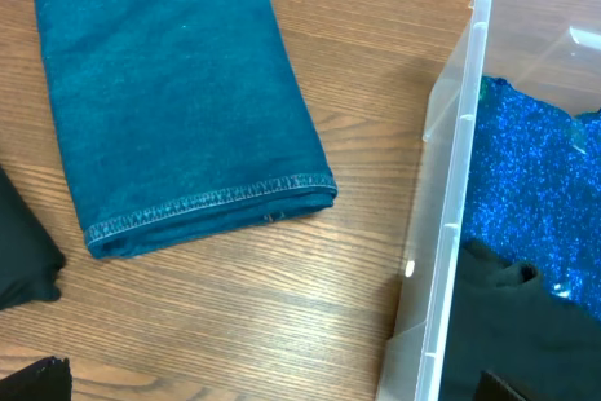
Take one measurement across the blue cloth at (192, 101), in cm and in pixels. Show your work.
Real size ≈ 21.2 cm
Edges: (57, 134), (293, 77)
Size in the image = √((293 − 57)² + (134 − 77)²) = 243 px
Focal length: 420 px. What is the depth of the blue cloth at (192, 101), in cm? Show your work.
Distance = focal length × real size ÷ size in the image = 420 × 21.2 ÷ 243 = 36.6 cm
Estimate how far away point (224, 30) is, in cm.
37.6
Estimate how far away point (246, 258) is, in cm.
38.3
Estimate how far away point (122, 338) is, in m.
0.358
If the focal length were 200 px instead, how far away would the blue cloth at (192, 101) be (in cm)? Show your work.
Distance = focal length × real size ÷ size in the image = 200 × 21.2 ÷ 243 = 17.4 cm
